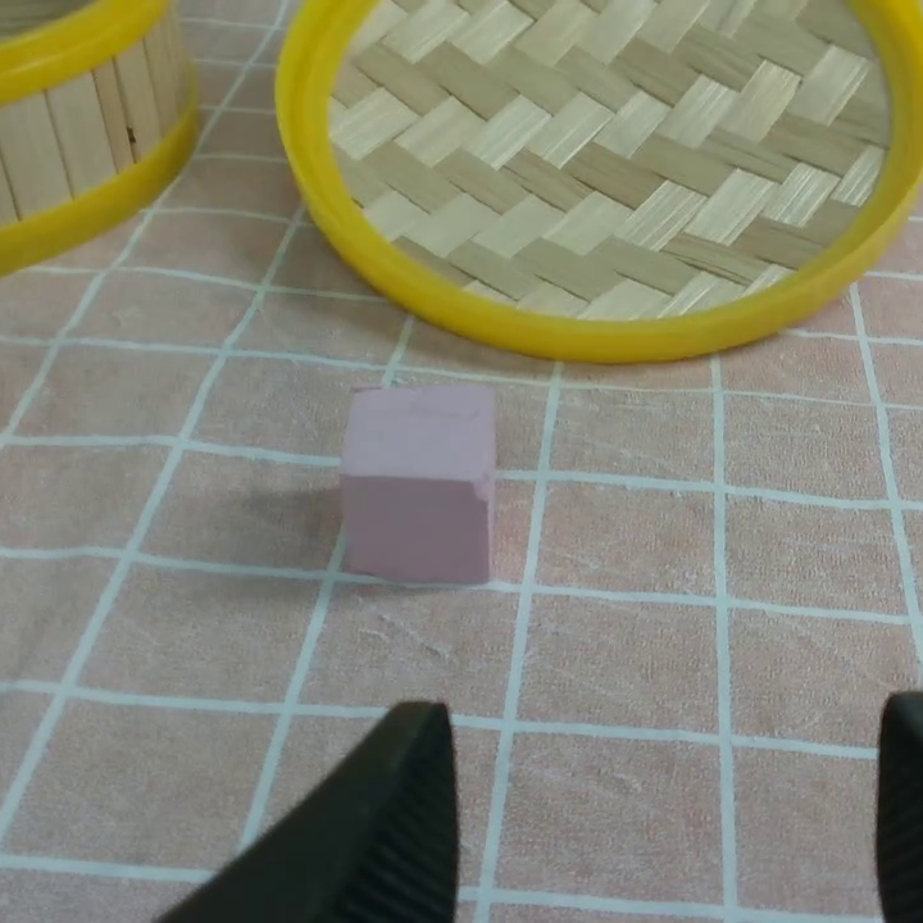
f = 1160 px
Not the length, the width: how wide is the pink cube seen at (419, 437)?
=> Maybe 3.5 cm.
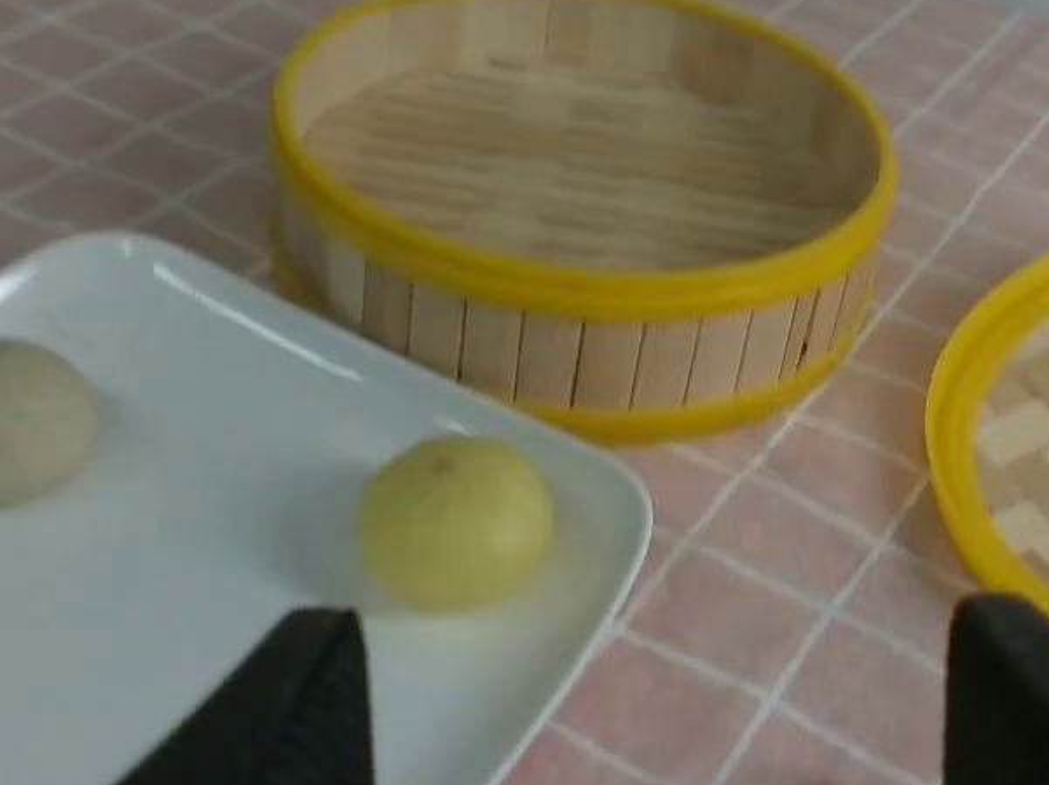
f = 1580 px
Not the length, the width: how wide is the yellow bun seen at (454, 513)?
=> Maybe 5.3 cm.
